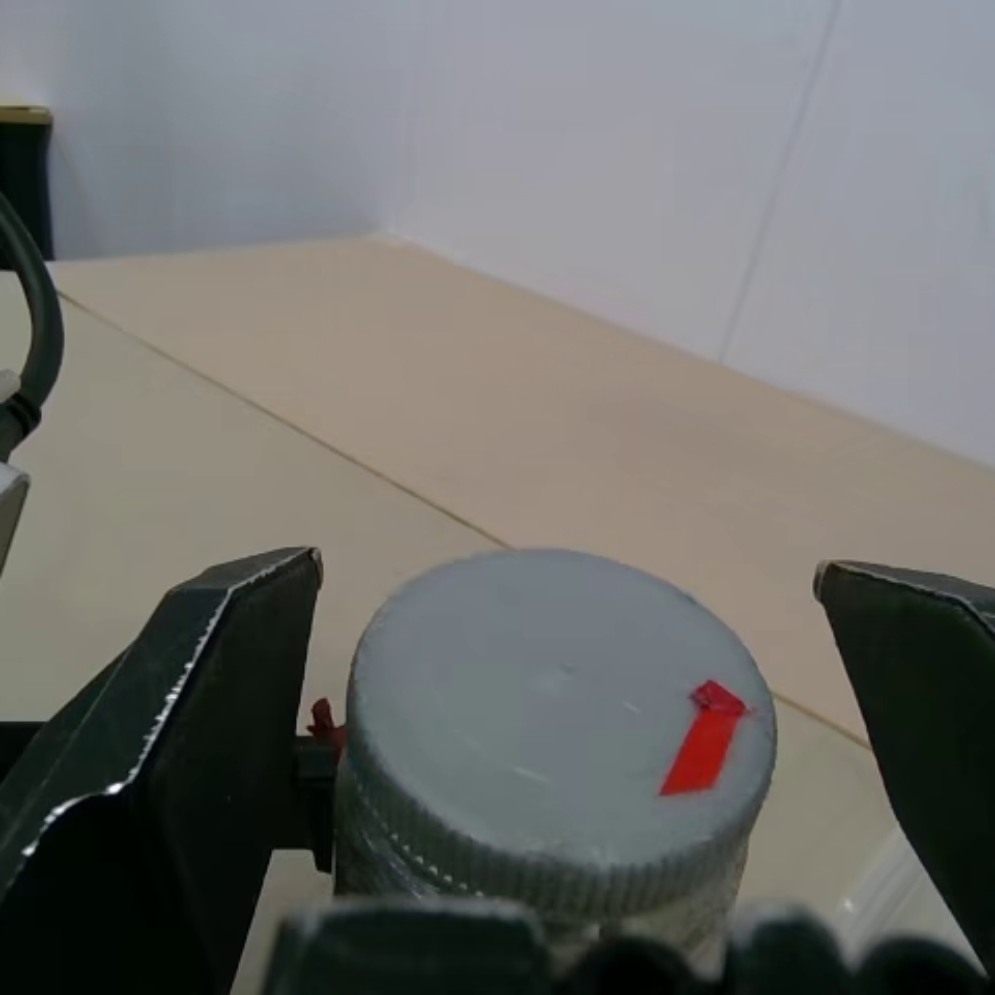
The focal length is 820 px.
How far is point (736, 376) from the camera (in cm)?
68.9
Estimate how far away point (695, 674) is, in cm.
8.6
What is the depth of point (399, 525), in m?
0.384
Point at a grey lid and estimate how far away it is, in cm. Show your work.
Location: (523, 683)
Opposite edges: (351, 685), (770, 777)
Apparent size = √((770 − 351)² + (777 − 685)²) = 429 px
True size ≈ 4.4 cm
Distance = focal length × true size / apparent size = 820 × 4.4 / 429 = 8.4 cm
